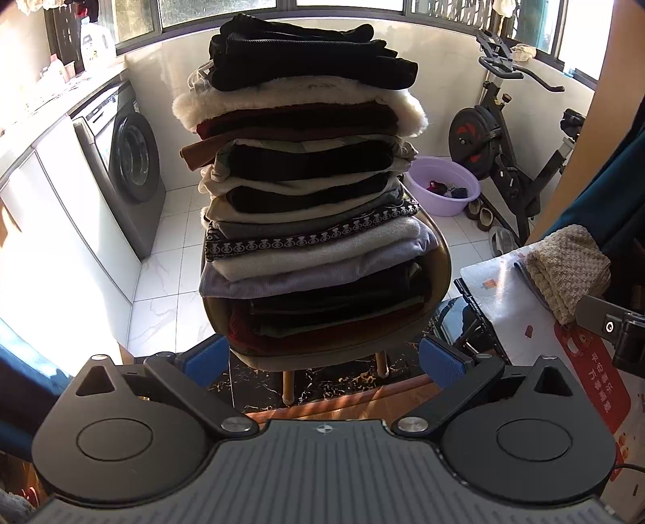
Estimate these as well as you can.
I need to know which of the point at (486, 462) and the point at (493, 46) is farther from the camera. Tell me briefly.
The point at (493, 46), I'd say.
